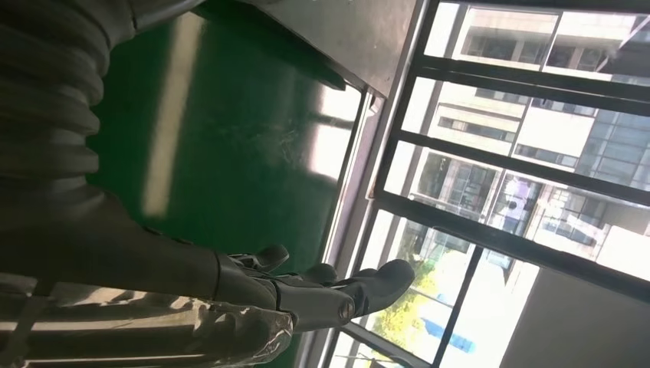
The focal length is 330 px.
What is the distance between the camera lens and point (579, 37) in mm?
2235

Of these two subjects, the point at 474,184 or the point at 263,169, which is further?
the point at 474,184

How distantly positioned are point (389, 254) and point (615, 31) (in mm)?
2169

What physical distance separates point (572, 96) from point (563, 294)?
51.55 inches

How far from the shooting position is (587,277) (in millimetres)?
2050

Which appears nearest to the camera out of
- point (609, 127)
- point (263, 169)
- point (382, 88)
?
point (263, 169)

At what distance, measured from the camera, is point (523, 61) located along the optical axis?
238.8 cm

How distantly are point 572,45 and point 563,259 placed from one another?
146.2 centimetres

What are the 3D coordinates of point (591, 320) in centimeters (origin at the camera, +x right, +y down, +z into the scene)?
(160.7, 79.2, 196.4)

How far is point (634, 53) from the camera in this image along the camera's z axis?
6.817ft

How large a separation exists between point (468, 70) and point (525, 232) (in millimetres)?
1269

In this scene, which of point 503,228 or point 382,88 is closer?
point 382,88

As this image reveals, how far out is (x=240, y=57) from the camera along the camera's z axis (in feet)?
1.242

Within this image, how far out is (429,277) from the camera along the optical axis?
8.503 feet

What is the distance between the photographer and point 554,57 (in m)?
2.296

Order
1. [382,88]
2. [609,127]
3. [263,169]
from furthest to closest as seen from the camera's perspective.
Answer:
1. [609,127]
2. [382,88]
3. [263,169]

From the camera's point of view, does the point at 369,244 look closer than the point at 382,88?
No

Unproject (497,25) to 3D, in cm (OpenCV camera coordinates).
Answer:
(132.8, -124.4, 249.9)

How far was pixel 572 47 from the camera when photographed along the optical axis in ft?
7.383

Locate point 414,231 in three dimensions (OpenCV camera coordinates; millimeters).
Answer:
(730, 353, 2674)

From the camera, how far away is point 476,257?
2.435m

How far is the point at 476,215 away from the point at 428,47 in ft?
4.664

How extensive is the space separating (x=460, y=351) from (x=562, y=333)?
703mm
